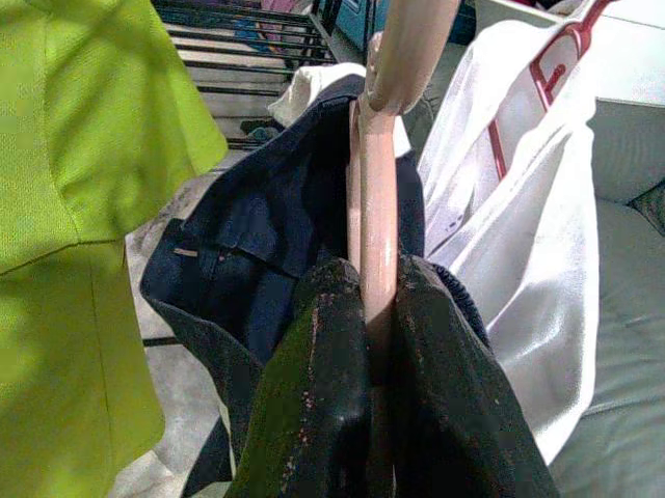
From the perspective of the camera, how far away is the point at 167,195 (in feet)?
1.219

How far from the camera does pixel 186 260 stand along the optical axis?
201 mm

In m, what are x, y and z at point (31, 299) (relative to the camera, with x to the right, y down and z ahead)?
(-0.202, 0.037, 0.282)

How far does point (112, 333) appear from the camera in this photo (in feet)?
1.253

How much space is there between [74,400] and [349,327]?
0.388 m

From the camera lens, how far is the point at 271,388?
6.3 cm

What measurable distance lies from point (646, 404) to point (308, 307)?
1.962ft

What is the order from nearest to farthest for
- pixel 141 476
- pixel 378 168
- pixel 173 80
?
pixel 378 168
pixel 173 80
pixel 141 476

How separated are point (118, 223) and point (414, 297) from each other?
0.316m

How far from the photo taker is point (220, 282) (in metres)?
0.201

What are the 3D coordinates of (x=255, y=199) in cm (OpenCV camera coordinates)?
(-3.3, -1.9, 18.1)

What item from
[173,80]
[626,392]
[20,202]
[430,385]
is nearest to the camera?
[430,385]

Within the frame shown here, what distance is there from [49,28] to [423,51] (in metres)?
0.263

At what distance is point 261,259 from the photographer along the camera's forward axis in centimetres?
19.7

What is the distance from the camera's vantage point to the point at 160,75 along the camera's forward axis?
1.059ft

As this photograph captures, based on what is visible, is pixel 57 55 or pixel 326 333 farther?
pixel 57 55

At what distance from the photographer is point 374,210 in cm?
8.3

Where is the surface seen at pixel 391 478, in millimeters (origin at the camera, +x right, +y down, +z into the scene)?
(10, 41, 73)

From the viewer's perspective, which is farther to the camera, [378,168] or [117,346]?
[117,346]

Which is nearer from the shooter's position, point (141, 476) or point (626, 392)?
point (626, 392)

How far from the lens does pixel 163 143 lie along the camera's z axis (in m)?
0.347

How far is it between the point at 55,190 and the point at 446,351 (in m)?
0.295

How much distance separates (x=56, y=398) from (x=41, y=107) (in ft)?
0.750
